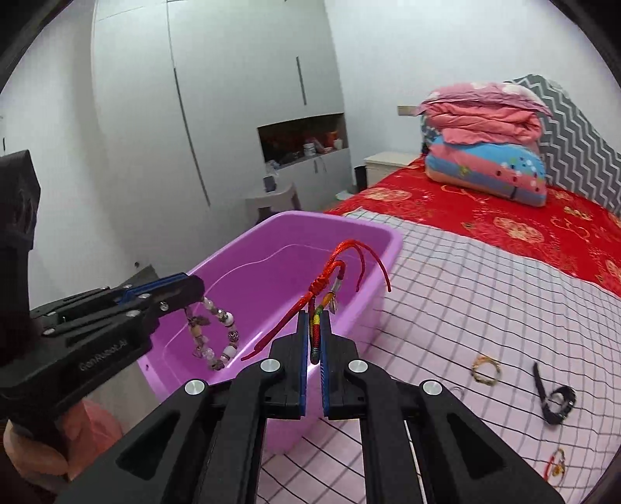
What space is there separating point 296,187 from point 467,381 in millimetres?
1898

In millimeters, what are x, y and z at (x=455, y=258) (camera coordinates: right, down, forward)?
(374, -14, 540)

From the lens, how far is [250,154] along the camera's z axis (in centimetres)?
154.1

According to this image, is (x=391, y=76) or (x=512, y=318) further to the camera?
(x=391, y=76)

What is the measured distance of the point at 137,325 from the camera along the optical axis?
0.261 ft

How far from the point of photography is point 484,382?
278mm

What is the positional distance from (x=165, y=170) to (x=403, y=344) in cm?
148.9

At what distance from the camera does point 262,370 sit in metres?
0.073

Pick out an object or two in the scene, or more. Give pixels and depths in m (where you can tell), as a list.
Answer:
- small woven bracelet [486,369]
- red charm bracelet [556,467]
- black watch [555,399]
- checked sheet [485,295]: 0.424 m
- red cord bracelet [326,279]
- bin [388,237]: 0.332 m

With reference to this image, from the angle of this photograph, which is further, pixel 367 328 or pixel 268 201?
pixel 268 201

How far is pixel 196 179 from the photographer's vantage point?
1.333 metres

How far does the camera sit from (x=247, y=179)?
5.240 feet

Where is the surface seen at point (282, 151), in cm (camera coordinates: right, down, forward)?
(-26.4, -102.6, 198.5)

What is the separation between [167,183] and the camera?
3.973 ft

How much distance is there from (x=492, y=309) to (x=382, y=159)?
1.624 metres

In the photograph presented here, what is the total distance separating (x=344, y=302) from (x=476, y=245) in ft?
1.448

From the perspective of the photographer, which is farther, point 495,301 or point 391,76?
point 391,76

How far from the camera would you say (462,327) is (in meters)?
0.377
